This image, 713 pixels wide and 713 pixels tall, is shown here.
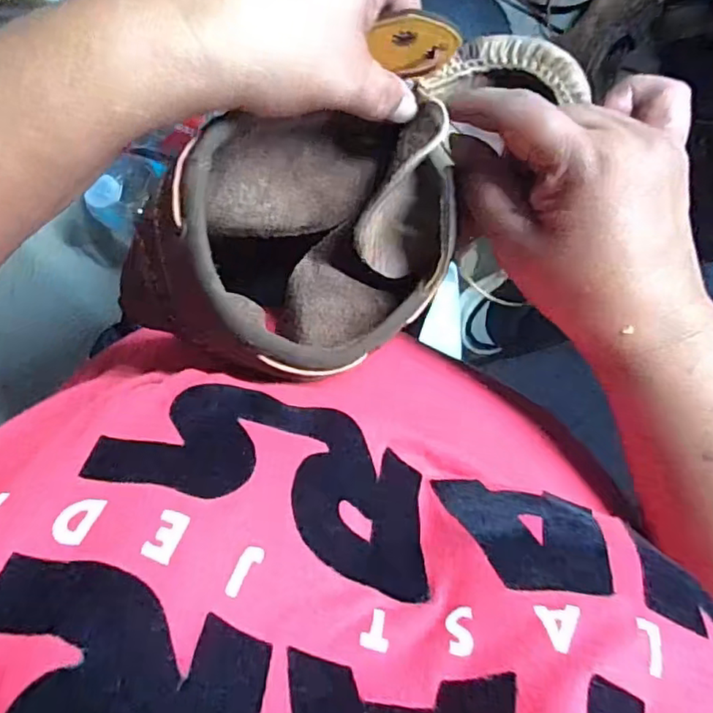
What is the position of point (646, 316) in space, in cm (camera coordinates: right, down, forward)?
(11.0, -1.8, 24.1)

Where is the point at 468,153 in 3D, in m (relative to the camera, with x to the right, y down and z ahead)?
(0.050, -0.094, 0.263)

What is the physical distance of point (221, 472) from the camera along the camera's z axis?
17.3 centimetres

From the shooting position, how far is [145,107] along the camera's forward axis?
0.167m

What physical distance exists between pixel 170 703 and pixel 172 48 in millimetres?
169

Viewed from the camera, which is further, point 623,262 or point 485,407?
point 485,407

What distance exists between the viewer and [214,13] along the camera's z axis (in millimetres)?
161

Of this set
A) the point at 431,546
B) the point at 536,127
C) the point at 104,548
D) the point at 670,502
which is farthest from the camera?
the point at 670,502

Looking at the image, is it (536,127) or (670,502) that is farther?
(670,502)

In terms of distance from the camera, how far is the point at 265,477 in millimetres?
177

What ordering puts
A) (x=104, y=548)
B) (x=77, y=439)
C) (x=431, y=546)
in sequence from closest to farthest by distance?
(x=104, y=548) < (x=77, y=439) < (x=431, y=546)

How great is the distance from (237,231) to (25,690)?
0.588 feet

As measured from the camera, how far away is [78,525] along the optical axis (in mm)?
153

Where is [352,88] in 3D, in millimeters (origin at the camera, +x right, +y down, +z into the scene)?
(-2, -99, 202)

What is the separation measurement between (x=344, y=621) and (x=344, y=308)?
131 millimetres

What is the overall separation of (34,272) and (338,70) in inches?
18.82

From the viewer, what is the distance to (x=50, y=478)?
16.3 cm

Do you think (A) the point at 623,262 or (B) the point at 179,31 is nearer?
(B) the point at 179,31

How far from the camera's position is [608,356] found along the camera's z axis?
0.829ft

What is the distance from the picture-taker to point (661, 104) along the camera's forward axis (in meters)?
0.252

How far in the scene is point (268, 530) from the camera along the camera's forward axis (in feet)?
0.559

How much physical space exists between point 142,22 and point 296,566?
163mm

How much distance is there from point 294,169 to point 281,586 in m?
0.171
